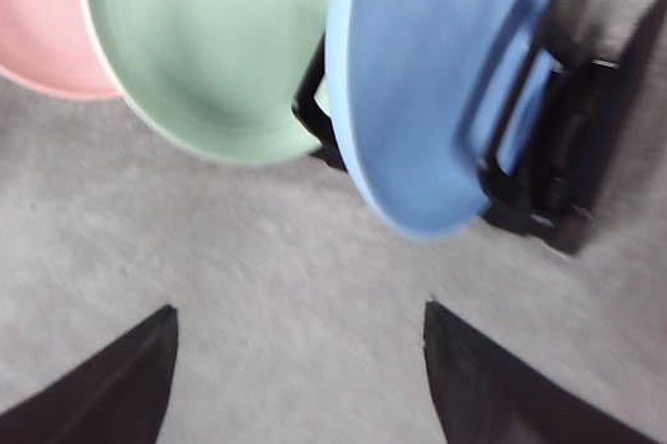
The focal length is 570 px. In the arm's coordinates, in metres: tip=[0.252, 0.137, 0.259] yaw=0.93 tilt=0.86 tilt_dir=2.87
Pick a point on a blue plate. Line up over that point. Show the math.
Blue plate: pixel (440, 48)
Going straight down, the gripper lands at: (454, 393)
Gap right in the image ≈ 0.022 m (measured parallel to the ground, though from here the point appears left of the landing spot)
Gap up in the image ≈ 0.168 m
Image right, in the arm's axes = (cos(yaw), sin(yaw)) = (cos(0.93), sin(0.93)) = (0.598, 0.802)
Image up, in the arm's axes = (-sin(yaw), cos(yaw)) = (-0.802, 0.598)
Move = gap right × image right + gap up × image up = 0.022 × (0.598, 0.802) + 0.168 × (-0.802, 0.598) = (-0.122, 0.118) m
Goal = tip + move = (0.252, 0.137) + (-0.122, 0.118) = (0.130, 0.255) m
Length of the move = √((-0.122)² + 0.118²) = 0.170 m
Lined up before moving (within 0.02 m)? 0.170 ≥ 0.02, so no
